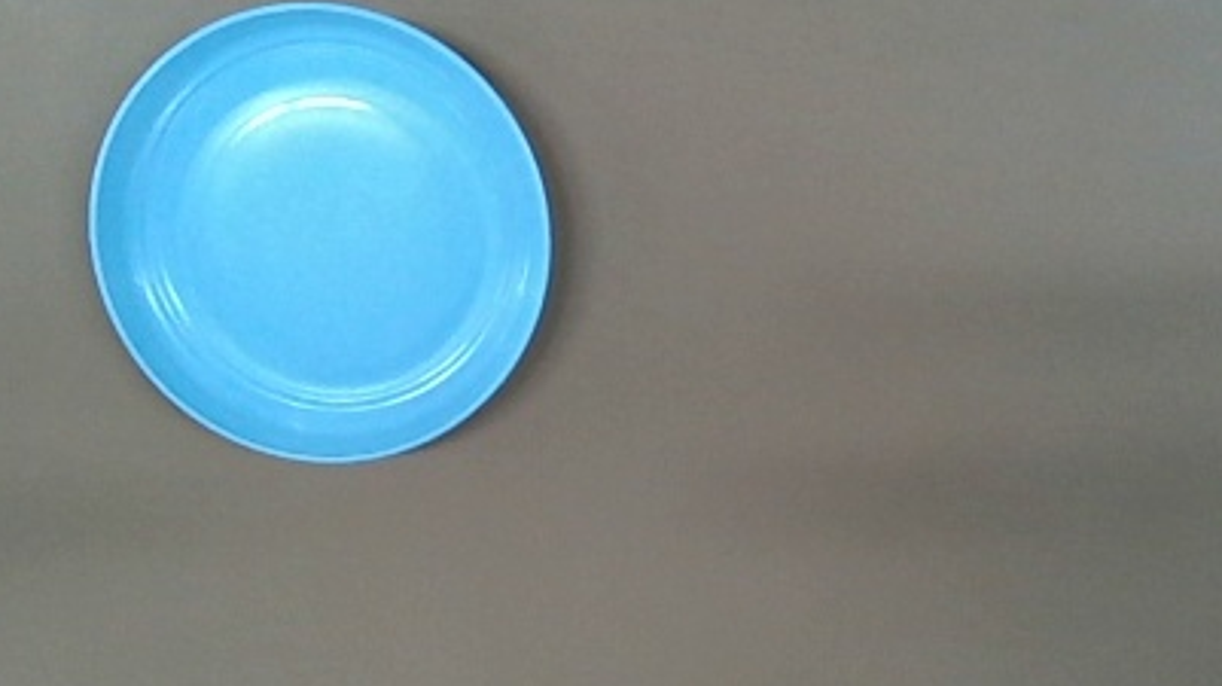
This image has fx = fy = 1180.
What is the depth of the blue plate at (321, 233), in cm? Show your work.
Real size ≈ 19.8 cm
Edge pixels: (89, 233), (553, 233)
Size in the image = 553 - 89 = 464 px
Distance from the camera = focal length · real size / size in the image = 1180 · 19.8 / 464 = 50.4 cm
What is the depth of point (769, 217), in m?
0.516
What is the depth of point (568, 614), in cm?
55.9
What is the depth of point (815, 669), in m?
0.562
